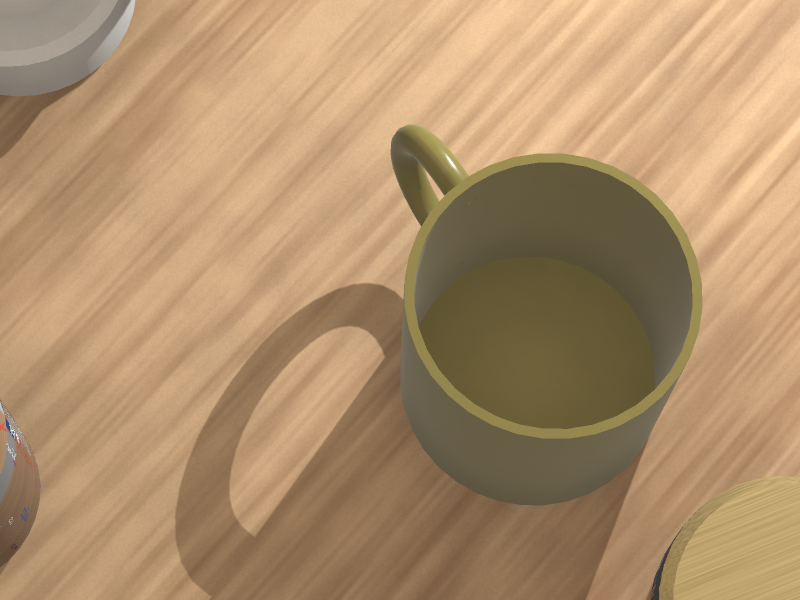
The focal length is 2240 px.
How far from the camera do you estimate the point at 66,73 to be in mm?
783

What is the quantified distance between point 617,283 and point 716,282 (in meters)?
0.04

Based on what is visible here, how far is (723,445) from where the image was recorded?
76.2cm

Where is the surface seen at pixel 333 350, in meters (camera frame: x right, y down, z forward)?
(-0.023, 0.017, 0.770)

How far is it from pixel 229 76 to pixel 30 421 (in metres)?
0.14

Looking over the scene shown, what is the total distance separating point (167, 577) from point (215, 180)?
141 millimetres

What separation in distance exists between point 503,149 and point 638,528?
14.3 centimetres

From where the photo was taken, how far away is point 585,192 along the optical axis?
2.320 feet

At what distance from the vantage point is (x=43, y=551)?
29.48 inches

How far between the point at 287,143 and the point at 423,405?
0.13 m

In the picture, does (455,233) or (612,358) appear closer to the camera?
(455,233)

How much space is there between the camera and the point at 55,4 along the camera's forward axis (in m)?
0.77

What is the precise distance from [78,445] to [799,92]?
0.931ft

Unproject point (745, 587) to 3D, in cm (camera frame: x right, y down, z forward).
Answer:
(11.0, 9.2, 71.3)

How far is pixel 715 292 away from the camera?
778 mm

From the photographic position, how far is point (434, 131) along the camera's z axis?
794 millimetres

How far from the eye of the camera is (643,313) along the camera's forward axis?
76.1 cm

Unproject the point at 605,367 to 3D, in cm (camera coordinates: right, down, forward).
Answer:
(7.0, 2.3, 76.5)

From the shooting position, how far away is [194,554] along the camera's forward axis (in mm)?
749
